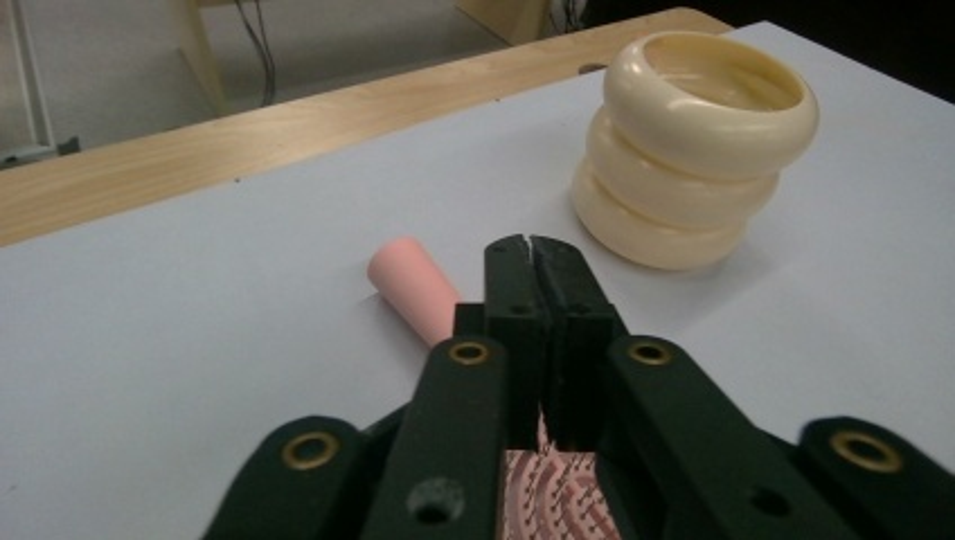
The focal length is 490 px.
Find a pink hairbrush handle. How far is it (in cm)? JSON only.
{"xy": [408, 280], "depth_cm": 22.0}
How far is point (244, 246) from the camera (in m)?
0.26
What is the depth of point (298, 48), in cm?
174.3
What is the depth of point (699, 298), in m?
0.27
